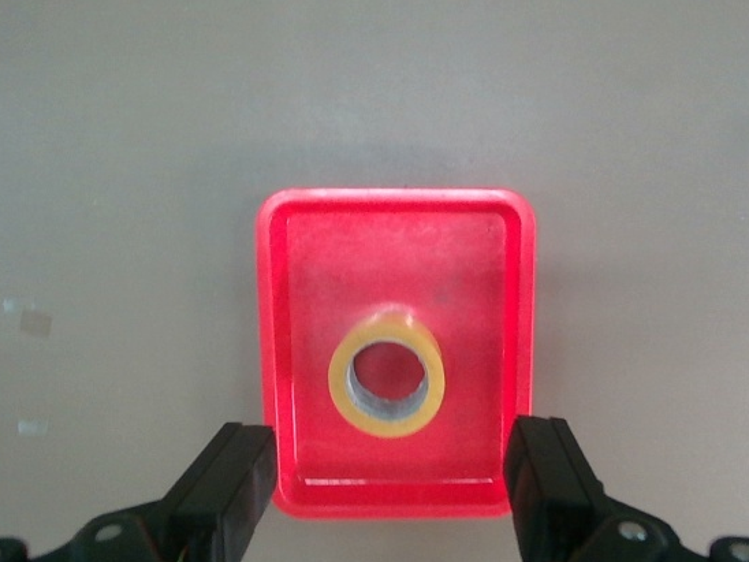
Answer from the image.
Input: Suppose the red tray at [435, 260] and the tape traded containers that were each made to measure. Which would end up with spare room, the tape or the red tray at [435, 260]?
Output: the tape
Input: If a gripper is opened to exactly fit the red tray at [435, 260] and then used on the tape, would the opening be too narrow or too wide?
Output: too wide
